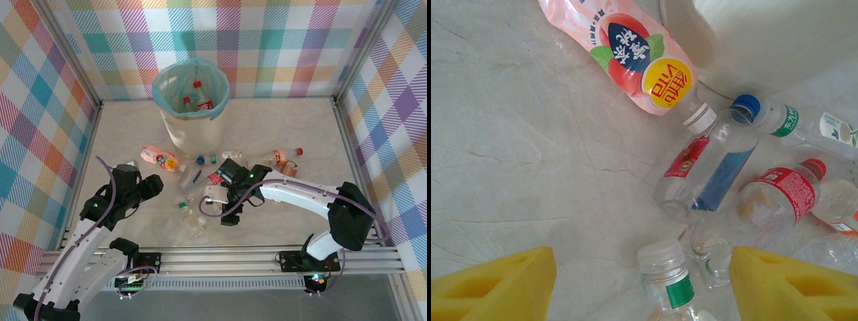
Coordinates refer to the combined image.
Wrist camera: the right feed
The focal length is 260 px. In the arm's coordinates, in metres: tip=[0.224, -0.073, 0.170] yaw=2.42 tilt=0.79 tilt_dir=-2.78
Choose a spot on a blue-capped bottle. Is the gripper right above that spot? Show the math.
Blue-capped bottle: pixel (711, 168)
Where the gripper would land: (566, 237)
Error right in the image ≈ 0.122 m
Error up in the image ≈ 0.063 m
Image right, in the arm's axes = (cos(yaw), sin(yaw)) = (cos(2.42), sin(2.42)) = (-0.751, 0.661)
Image up, in the arm's axes = (-sin(yaw), cos(yaw)) = (-0.661, -0.751)
Move = error right · image right + error up · image up = 0.122 · (-0.751, 0.661) + 0.063 · (-0.661, -0.751) = (-0.133, 0.033) m
Goal = tip + move = (0.224, -0.073) + (-0.133, 0.033) = (0.091, -0.040) m
Distance to move = √((-0.133)² + 0.033²) = 0.137 m
Lined up (within 0.02 m)? 0.137 ≥ 0.02, so no
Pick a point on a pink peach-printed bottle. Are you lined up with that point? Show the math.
Pink peach-printed bottle: pixel (638, 60)
Where the gripper would land: (566, 237)
Error right in the image ≈ 0.041 m
Error up in the image ≈ 0.148 m
Image right, in the arm's axes = (cos(yaw), sin(yaw)) = (cos(2.42), sin(2.42)) = (-0.751, 0.661)
Image up, in the arm's axes = (-sin(yaw), cos(yaw)) = (-0.661, -0.751)
Move = error right · image right + error up · image up = 0.041 · (-0.751, 0.661) + 0.148 · (-0.661, -0.751) = (-0.129, -0.084) m
Goal = tip + move = (0.224, -0.073) + (-0.129, -0.084) = (0.095, -0.157) m
Distance to move = √((-0.129)² + (-0.084)²) = 0.154 m
Lined up (within 0.02 m)? 0.154 ≥ 0.02, so no
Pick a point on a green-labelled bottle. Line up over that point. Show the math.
Green-labelled bottle: pixel (666, 271)
Where the gripper would land: (566, 237)
Error right in the image ≈ 0.076 m
Error up in the image ≈ -0.027 m
Image right, in the arm's axes = (cos(yaw), sin(yaw)) = (cos(2.42), sin(2.42)) = (-0.751, 0.661)
Image up, in the arm's axes = (-sin(yaw), cos(yaw)) = (-0.661, -0.751)
Move = error right · image right + error up · image up = 0.076 · (-0.751, 0.661) + (-0.027) · (-0.661, -0.751) = (-0.039, 0.071) m
Goal = tip + move = (0.224, -0.073) + (-0.039, 0.071) = (0.185, -0.002) m
Distance to move = √((-0.039)² + 0.071²) = 0.081 m
Already lined up (within 0.02 m)? 0.081 ≥ 0.02, so no
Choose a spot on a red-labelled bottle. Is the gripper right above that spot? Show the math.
Red-labelled bottle: pixel (781, 194)
Where the gripper would land: (566, 237)
Error right in the image ≈ 0.203 m
Error up in the image ≈ 0.040 m
Image right, in the arm's axes = (cos(yaw), sin(yaw)) = (cos(2.42), sin(2.42)) = (-0.751, 0.661)
Image up, in the arm's axes = (-sin(yaw), cos(yaw)) = (-0.661, -0.751)
Move = error right · image right + error up · image up = 0.203 · (-0.751, 0.661) + 0.040 · (-0.661, -0.751) = (-0.179, 0.104) m
Goal = tip + move = (0.224, -0.073) + (-0.179, 0.104) = (0.045, 0.031) m
Distance to move = √((-0.179)² + 0.104²) = 0.207 m
Lined up (within 0.02 m)? 0.207 ≥ 0.02, so no
